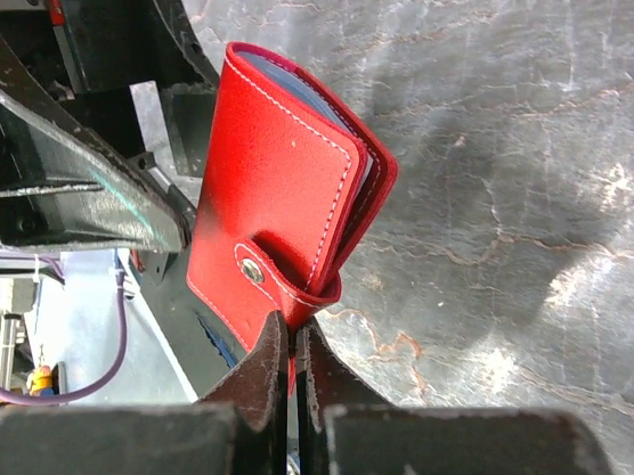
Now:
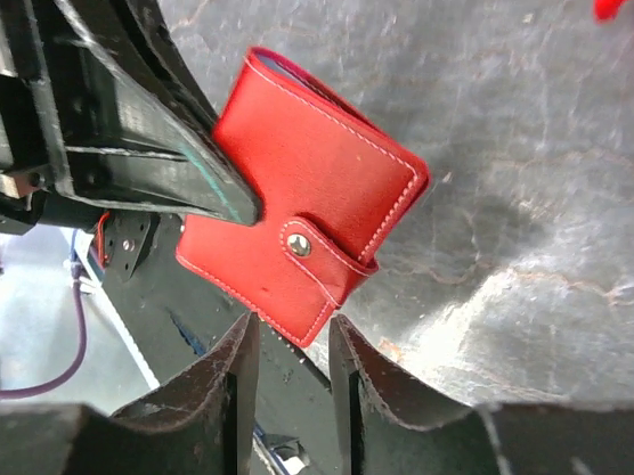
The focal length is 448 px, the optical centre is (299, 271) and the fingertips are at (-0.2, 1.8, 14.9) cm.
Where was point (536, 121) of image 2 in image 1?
[561, 57]
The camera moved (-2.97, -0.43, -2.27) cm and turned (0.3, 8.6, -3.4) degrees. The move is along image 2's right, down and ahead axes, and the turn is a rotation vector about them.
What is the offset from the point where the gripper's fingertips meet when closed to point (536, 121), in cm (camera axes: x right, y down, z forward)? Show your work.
Match in image 1: (561, 57)
Lens distortion: small
Corrected for the turn = (561, 57) rotated by (-0.3, -8.6, 3.4) degrees = (488, 88)
Parallax in x = 488 - 536 = -48 px
Pixels from centre = 488 - 299 = 189 px
Depth = (focal length * move right - pixels from centre * move ahead) / parallax = (448 * (-2.97) - 189 * (-2.27)) / (-48) = (-1330.56 - (-429.03)) / (-48) = -901.53 / (-48) = 18.8 cm
Right of the camera ~ 10.1 cm
Down from the camera ~ -6.4 cm
From the fingertips = (right, down, depth) - fingertips = (10.1, -6.4, 18.8) - (-0.2, 1.8, 14.9) = (10.3, -8.2, 3.9) cm
Between the fingers? no
